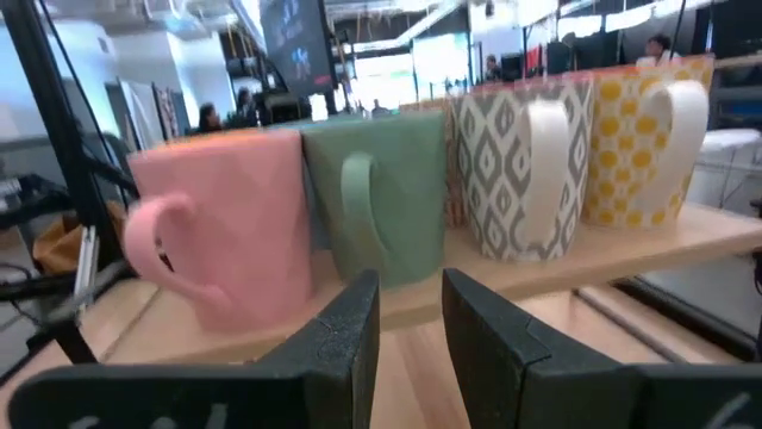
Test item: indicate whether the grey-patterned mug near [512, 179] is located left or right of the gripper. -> right
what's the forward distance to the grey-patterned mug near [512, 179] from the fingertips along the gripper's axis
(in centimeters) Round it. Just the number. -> 12
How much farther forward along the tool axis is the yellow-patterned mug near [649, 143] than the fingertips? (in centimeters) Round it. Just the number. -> 14
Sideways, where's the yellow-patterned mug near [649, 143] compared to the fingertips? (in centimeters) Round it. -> 15 right
